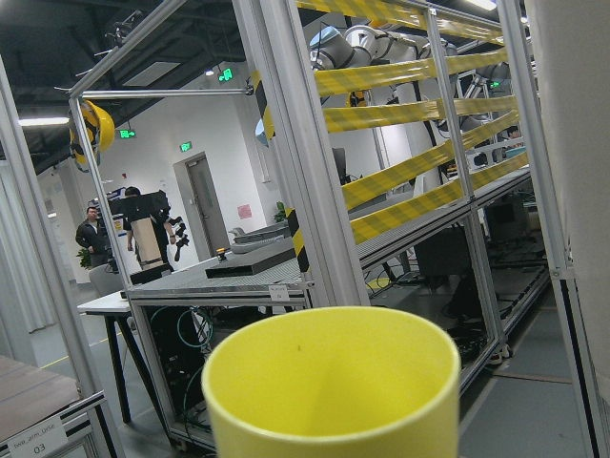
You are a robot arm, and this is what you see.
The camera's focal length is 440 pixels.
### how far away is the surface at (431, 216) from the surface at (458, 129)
0.51 m

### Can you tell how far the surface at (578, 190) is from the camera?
0.76 m

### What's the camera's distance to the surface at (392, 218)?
1.64 m

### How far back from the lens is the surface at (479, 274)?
2.11 m

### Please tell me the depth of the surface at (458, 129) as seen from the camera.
2.06 m

